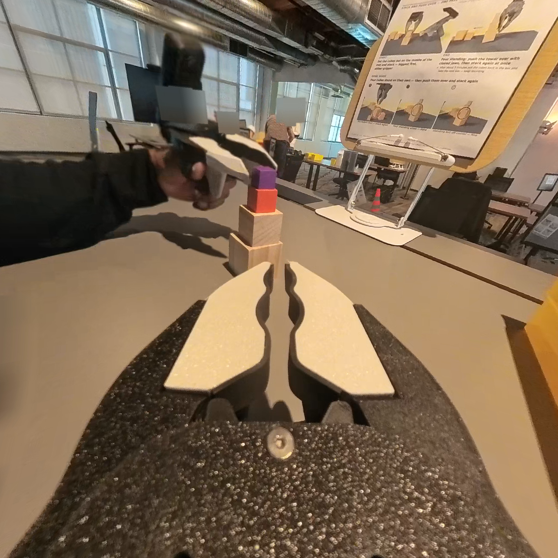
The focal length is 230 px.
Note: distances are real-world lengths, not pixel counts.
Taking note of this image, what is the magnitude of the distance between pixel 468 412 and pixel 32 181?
50.1 centimetres

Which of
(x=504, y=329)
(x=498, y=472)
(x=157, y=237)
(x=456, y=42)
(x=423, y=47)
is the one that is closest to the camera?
(x=498, y=472)

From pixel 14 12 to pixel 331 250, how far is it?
7.355 meters

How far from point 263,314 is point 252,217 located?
179 millimetres

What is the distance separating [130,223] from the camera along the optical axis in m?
0.401

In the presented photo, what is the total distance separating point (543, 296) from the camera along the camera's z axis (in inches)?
14.98

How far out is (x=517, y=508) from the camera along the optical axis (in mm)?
146

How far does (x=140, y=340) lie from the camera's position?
0.691 ft

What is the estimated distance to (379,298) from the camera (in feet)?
1.033

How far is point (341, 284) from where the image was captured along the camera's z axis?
331mm

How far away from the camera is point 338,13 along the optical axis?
3.037 meters

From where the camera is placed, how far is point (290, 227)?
1.586ft

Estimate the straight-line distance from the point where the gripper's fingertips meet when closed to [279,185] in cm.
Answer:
71.8

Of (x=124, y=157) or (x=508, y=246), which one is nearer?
(x=124, y=157)

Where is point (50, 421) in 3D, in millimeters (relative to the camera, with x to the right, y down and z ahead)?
(-147, 92, 150)

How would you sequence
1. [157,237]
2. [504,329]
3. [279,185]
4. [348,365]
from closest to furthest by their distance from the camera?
[348,365] < [504,329] < [157,237] < [279,185]

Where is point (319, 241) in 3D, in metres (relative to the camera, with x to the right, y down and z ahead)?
(0.077, -0.071, 0.444)

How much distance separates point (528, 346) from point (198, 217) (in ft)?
1.733

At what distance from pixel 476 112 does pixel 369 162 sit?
0.211 metres

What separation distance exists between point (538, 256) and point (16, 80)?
8060 millimetres

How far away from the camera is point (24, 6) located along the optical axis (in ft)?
13.202

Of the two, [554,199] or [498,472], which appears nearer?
[498,472]

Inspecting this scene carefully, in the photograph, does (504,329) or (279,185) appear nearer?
(504,329)

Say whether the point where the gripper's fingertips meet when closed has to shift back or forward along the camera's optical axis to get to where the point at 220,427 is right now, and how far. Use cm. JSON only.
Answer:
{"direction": "back", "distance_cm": 9.3}

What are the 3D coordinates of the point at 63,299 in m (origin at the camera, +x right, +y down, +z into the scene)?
(-0.220, 0.021, 0.238)

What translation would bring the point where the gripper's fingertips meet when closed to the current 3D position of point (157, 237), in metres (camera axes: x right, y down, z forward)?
(-0.194, -0.057, 0.233)

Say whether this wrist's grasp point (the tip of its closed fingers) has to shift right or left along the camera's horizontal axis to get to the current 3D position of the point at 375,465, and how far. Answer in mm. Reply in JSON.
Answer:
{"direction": "right", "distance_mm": 19}
